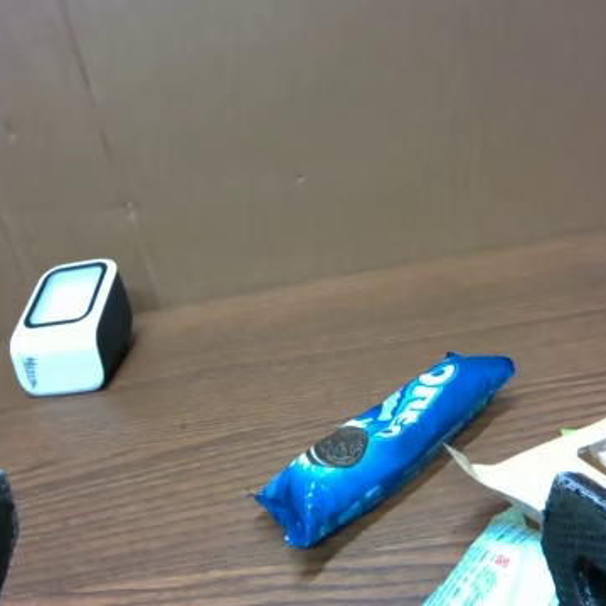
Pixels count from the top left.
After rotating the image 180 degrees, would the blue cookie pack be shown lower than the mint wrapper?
Yes
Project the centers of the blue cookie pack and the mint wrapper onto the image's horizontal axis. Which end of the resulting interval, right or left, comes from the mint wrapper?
Right
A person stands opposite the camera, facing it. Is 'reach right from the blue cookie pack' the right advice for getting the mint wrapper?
No
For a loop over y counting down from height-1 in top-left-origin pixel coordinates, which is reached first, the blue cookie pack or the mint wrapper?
The mint wrapper
